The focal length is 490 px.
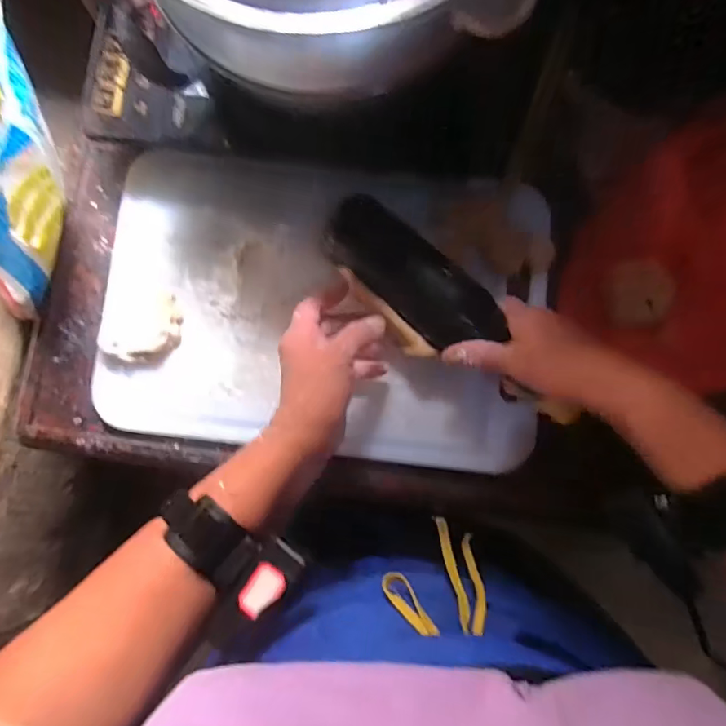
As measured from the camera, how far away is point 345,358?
0.353 m

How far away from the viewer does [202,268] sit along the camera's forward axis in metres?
0.474

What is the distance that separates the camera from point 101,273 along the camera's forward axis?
49.7 cm

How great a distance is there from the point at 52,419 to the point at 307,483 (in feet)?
0.983

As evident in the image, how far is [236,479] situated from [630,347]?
1.214ft

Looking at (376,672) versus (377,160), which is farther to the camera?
(377,160)

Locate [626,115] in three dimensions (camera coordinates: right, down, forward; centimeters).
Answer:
(25.5, -24.0, 47.1)

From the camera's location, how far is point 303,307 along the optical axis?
402 mm

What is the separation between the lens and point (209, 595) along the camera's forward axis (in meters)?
0.299

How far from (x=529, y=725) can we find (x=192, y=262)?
44.0cm

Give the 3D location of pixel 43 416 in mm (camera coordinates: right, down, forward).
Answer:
(-314, 53, 479)

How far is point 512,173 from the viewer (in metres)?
0.459

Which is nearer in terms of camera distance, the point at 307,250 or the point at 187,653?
the point at 187,653

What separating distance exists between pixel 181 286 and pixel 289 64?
0.722ft

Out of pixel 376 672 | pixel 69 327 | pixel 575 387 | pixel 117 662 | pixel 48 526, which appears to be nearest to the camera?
pixel 376 672

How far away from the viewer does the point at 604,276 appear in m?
0.457

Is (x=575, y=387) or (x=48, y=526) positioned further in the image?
(x=48, y=526)

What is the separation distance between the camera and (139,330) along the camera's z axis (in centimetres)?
45.9

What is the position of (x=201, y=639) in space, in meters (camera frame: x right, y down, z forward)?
(-0.097, 0.167, 0.294)

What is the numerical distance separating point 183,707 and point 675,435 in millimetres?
302

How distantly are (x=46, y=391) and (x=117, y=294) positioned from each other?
0.121 metres

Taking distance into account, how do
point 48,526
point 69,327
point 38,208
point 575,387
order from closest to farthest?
point 575,387
point 38,208
point 69,327
point 48,526

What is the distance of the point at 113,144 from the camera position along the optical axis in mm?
521
